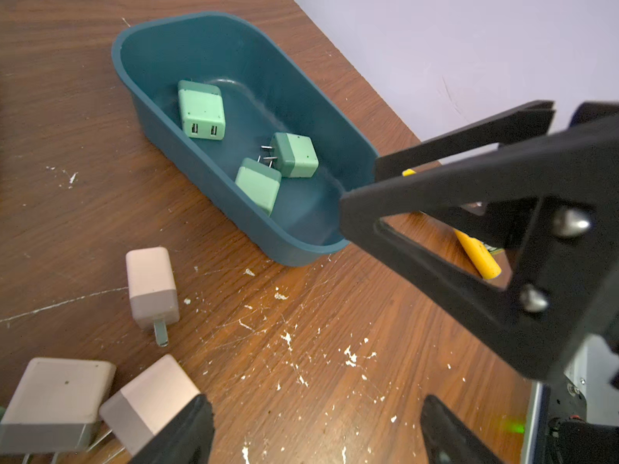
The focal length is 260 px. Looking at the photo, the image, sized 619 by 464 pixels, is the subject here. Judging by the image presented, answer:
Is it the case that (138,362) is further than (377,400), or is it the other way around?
(377,400)

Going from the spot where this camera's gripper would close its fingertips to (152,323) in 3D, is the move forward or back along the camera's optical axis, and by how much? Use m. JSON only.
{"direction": "forward", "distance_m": 0.089}

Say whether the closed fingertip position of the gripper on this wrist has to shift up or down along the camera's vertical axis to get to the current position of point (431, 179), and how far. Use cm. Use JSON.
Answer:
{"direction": "up", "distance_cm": 7.3}

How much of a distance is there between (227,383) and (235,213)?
5.20 inches

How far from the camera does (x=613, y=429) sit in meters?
0.279

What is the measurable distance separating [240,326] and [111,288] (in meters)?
0.101

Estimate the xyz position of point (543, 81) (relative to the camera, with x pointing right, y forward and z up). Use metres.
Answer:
(0.341, 0.392, 0.204)

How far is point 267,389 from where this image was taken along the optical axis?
209mm

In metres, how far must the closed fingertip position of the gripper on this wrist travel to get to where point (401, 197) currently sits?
0.075

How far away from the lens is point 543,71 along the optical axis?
38.7 cm

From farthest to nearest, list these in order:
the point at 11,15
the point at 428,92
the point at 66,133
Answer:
1. the point at 428,92
2. the point at 11,15
3. the point at 66,133

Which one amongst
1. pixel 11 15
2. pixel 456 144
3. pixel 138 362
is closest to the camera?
pixel 456 144

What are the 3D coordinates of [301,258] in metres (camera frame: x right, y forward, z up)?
(-0.006, 0.232, -0.024)

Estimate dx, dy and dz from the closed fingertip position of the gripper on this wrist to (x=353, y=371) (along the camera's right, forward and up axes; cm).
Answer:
(4.2, 15.5, -7.1)

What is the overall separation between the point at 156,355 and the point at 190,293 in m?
0.049

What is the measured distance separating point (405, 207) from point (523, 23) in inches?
18.53

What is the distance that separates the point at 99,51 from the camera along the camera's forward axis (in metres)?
0.286

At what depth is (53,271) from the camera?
188 millimetres

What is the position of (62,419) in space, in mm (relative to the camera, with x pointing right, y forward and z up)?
(-138, 139, -97)

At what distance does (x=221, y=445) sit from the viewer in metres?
0.181

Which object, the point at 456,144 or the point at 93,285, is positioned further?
the point at 93,285

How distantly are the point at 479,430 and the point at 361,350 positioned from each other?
0.559 feet

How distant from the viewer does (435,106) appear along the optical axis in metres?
0.486

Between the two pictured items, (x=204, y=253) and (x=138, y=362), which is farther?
(x=204, y=253)

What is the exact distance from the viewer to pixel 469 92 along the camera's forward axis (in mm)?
448

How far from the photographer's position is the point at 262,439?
0.192m

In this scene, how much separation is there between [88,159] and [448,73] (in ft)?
1.686
